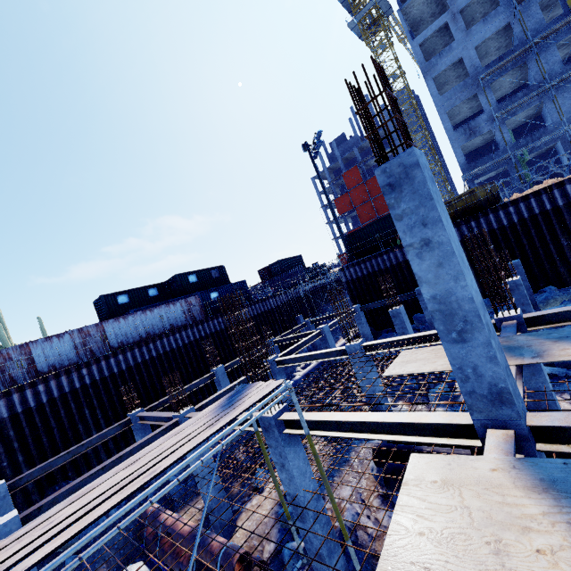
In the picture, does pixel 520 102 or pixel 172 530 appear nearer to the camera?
pixel 172 530

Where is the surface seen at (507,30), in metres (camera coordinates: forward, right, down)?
(28.38, 22.03, -25.32)

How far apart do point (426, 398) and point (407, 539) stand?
12.8 meters

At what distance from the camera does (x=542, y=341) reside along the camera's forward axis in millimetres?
5969

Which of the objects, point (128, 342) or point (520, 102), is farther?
point (520, 102)

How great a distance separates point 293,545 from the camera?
8.07 metres

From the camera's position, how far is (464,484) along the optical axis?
336 cm

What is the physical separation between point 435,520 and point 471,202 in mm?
20809

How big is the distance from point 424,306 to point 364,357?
32.6ft

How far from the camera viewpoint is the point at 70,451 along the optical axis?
11922 mm

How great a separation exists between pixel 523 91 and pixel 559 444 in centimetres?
3577

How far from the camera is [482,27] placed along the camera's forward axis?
2752cm

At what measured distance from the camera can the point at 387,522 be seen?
8.20m

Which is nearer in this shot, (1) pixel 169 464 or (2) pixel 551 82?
(1) pixel 169 464

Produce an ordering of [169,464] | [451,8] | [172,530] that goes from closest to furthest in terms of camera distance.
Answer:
[169,464]
[172,530]
[451,8]

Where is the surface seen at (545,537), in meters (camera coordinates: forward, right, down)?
(2.53, 2.30, 2.23)

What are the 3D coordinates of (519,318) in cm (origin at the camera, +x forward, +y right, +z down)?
(766, 628, 90)

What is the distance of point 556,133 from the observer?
81.3ft

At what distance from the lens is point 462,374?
13.7ft

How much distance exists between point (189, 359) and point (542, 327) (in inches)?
793

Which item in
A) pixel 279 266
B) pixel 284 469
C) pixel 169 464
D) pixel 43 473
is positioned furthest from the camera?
pixel 279 266

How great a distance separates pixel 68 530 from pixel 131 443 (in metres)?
17.2

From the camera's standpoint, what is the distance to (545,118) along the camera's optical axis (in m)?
30.5
